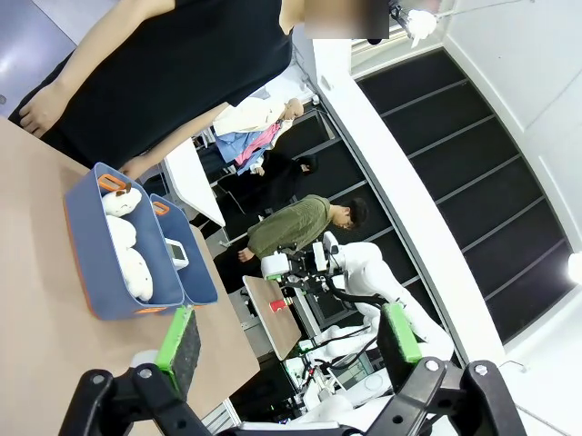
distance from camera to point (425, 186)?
approx. 3.80 metres
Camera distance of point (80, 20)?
approx. 2.62 metres
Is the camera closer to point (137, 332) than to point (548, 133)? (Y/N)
Y
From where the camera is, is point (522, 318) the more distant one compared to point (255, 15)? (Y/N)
Y
